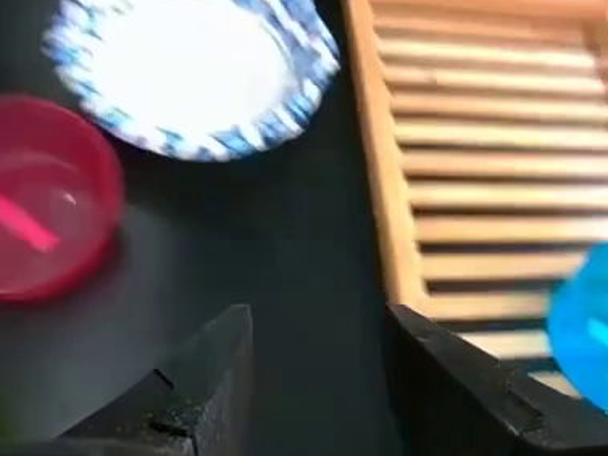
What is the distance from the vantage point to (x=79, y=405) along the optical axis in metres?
0.271

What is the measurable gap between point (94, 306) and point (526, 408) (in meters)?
0.275

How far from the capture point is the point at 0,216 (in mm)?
304

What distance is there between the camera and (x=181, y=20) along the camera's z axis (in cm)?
38.9

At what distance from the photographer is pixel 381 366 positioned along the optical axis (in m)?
0.314

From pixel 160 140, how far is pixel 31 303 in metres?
0.118

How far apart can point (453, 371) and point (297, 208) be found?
281mm

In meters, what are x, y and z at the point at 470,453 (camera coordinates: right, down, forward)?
(0.022, 0.030, 0.069)

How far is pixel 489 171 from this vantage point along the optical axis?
39.2 cm

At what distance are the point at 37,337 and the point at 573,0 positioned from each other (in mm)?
500

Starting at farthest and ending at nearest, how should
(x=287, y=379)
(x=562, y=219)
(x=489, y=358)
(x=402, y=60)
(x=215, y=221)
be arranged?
1. (x=402, y=60)
2. (x=562, y=219)
3. (x=215, y=221)
4. (x=287, y=379)
5. (x=489, y=358)

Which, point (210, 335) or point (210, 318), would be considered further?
point (210, 318)

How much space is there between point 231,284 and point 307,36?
0.604 ft

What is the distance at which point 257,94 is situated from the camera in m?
0.373

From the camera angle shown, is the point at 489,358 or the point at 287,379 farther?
the point at 287,379

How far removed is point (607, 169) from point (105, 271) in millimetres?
374

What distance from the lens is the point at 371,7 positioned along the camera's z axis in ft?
1.478

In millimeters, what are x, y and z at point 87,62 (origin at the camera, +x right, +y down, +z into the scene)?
(-140, -107, 338)

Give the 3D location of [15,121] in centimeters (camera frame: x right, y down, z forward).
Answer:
(-17.1, -6.3, 30.5)

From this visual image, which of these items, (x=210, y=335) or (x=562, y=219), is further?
(x=562, y=219)

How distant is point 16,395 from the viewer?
26.6 centimetres

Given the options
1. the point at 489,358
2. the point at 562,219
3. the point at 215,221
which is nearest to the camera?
the point at 489,358

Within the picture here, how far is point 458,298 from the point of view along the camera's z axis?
337 mm
